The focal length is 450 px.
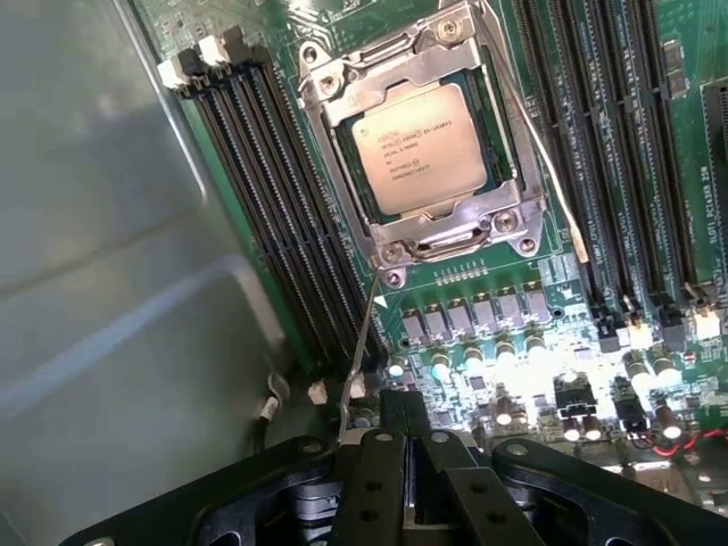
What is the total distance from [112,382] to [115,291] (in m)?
0.029

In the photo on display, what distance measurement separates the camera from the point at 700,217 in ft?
0.506

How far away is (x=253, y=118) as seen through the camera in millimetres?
177

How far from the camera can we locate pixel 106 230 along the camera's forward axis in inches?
5.71

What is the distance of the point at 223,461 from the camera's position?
0.174 meters

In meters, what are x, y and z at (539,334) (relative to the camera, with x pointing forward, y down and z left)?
(0.186, 0.024, -0.073)

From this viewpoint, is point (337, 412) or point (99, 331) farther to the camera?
point (337, 412)

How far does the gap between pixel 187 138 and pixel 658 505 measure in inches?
7.68

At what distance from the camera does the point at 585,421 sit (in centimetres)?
18.9

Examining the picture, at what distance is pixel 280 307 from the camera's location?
0.707 feet

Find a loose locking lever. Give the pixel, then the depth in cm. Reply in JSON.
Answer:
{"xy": [358, 354], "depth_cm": 19.1}

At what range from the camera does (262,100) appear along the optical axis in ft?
0.584

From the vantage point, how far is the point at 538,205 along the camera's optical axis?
0.529ft

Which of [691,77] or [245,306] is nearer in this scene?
[691,77]

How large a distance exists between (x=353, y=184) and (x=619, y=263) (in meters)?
0.104

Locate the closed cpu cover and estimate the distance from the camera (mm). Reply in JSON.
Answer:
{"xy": [455, 223], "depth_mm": 169}

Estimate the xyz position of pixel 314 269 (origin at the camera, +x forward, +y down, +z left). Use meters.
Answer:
(0.199, -0.004, 0.022)

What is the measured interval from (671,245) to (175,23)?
20.5cm

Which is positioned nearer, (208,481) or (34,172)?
(208,481)
